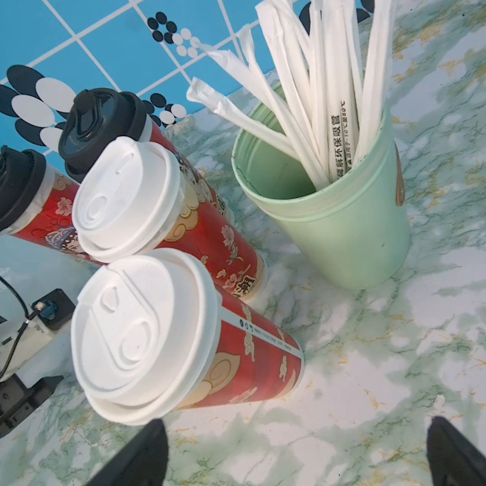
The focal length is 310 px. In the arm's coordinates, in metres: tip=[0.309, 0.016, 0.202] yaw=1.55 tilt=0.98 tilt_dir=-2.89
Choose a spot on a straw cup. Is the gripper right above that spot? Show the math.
Straw cup: pixel (331, 227)
Going straight down, the gripper lands at: (374, 431)
Error right in the image ≈ 0.002 m
Error up in the image ≈ 0.112 m
Image right, in the arm's axes = (cos(yaw), sin(yaw)) = (cos(1.55), sin(1.55)) = (0.021, 1.000)
Image up, in the arm's axes = (-sin(yaw), cos(yaw)) = (-1.000, 0.021)
Move = error right * image right + error up * image up = 0.002 * (0.021, 1.000) + 0.112 * (-1.000, 0.021) = (-0.112, 0.004) m
Goal = tip + move = (0.309, 0.016) + (-0.112, 0.004) = (0.197, 0.020) m
Length of the move = sqrt((-0.112)^2 + 0.004^2) = 0.112 m
Lined up (within 0.02 m)? 0.112 >= 0.02, so no
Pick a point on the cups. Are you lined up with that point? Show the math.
Cups: pixel (249, 362)
Going straight down, the gripper lands at: (374, 431)
Error right in the image ≈ -0.055 m
Error up in the image ≈ 0.035 m
Image right, in the arm's axes = (cos(yaw), sin(yaw)) = (cos(1.55), sin(1.55)) = (0.021, 1.000)
Image up, in the arm's axes = (-sin(yaw), cos(yaw)) = (-1.000, 0.021)
Move = error right * image right + error up * image up = -0.055 * (0.021, 1.000) + 0.035 * (-1.000, 0.021) = (-0.036, -0.054) m
Goal = tip + move = (0.309, 0.016) + (-0.036, -0.054) = (0.273, -0.038) m
Length of the move = sqrt((-0.036)^2 + (-0.054)^2) = 0.065 m
Lined up (within 0.02 m)? 0.065 >= 0.02, so no
